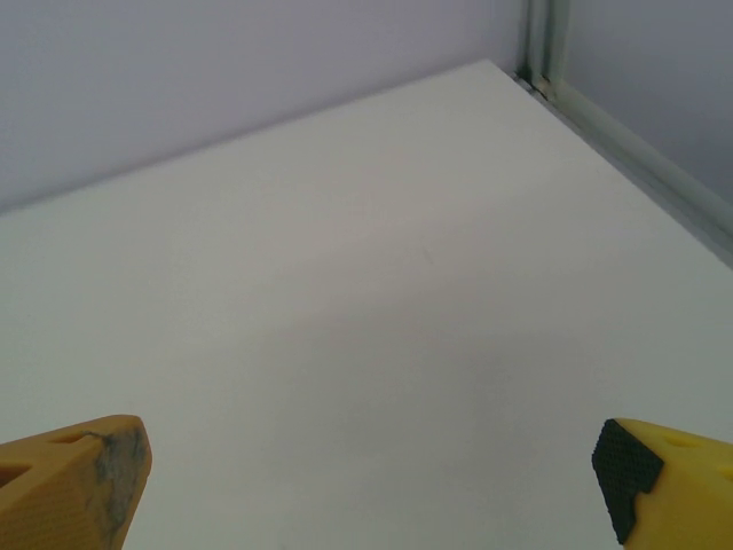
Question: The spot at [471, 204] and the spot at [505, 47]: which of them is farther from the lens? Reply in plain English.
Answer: Depth comparison of the spot at [471, 204] and the spot at [505, 47]: the farther is the spot at [505, 47].

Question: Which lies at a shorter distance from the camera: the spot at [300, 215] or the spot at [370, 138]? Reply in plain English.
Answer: Weighing the spot at [300, 215] against the spot at [370, 138] for camera distance, the nearer is the spot at [300, 215].

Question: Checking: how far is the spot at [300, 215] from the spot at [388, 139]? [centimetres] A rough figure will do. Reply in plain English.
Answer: Straight-line distance, the spot at [300, 215] to the spot at [388, 139]: 12 centimetres.

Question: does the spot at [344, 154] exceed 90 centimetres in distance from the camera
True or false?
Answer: false

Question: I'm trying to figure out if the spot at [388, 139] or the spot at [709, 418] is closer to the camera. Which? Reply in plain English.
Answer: Between the spot at [388, 139] and the spot at [709, 418], the one closer to the camera is the spot at [709, 418].

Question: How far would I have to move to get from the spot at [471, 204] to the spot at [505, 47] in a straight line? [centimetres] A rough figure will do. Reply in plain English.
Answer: The estimated distance from the spot at [505, 47] to the spot at [471, 204] is 24 centimetres.

